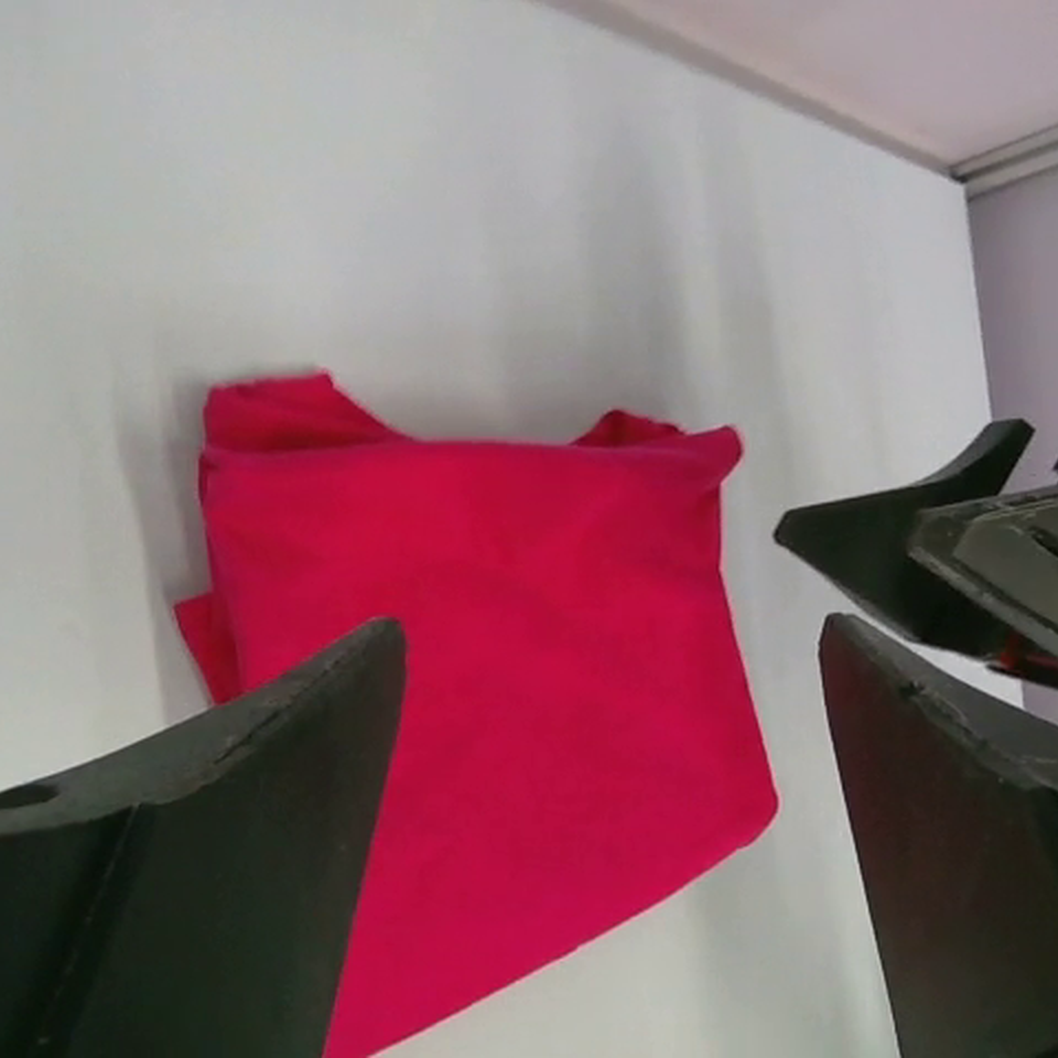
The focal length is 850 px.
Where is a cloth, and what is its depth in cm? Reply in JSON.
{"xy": [580, 765], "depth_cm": 34.0}
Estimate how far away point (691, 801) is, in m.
0.362
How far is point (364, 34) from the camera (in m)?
0.323
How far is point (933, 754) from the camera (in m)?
0.095
